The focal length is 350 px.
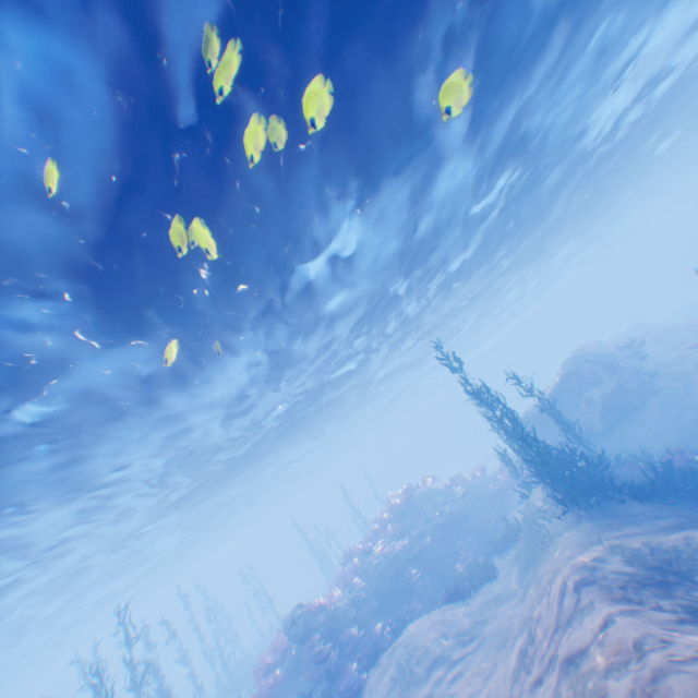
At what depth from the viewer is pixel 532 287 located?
42.8m

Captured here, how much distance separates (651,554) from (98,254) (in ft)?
39.8

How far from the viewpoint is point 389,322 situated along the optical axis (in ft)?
70.1

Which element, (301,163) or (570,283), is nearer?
(301,163)

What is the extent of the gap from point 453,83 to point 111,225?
6.68 meters

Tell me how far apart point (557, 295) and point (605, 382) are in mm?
55888

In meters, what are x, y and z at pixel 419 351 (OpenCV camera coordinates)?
(6.65, 0.26, 32.97)

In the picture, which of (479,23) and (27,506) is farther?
(27,506)

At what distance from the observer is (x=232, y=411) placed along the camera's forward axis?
699 inches

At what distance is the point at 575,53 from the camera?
11461mm

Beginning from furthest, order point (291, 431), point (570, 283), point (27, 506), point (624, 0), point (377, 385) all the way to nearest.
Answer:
point (570, 283) > point (377, 385) > point (291, 431) > point (27, 506) > point (624, 0)

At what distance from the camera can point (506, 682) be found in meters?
6.91

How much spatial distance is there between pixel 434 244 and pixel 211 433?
48.4 ft

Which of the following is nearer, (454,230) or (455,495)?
(454,230)

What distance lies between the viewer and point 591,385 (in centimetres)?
2081

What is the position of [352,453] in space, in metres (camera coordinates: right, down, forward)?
(0.77, 21.04, 70.50)

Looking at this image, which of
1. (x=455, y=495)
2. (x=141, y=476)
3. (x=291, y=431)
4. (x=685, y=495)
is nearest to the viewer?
(x=685, y=495)

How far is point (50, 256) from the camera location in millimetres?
6688

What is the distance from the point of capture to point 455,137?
11.2 m

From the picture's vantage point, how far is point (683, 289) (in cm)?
6372

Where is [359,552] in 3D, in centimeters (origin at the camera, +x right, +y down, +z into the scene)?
(64, 1256, 2155)

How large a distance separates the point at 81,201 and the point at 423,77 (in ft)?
26.6

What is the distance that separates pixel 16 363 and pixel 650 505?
643 inches
